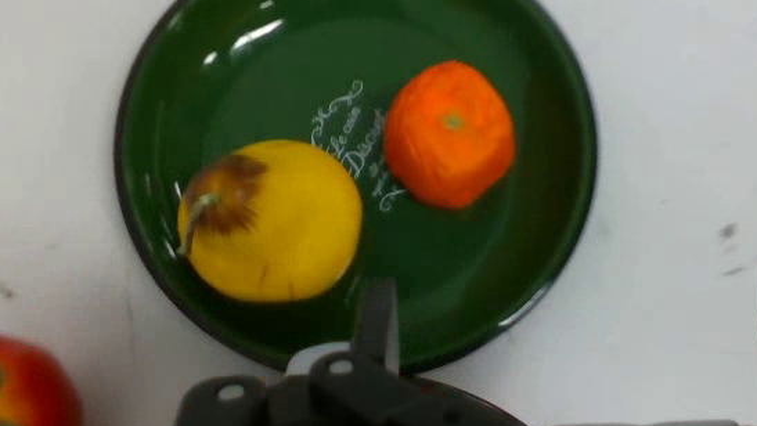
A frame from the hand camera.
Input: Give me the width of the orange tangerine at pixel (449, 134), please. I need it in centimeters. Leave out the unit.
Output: 6.1
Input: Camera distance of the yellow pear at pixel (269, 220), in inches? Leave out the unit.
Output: 13.0
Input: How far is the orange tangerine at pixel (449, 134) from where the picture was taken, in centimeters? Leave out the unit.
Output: 37.2
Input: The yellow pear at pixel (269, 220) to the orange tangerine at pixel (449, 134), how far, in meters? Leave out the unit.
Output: 0.091
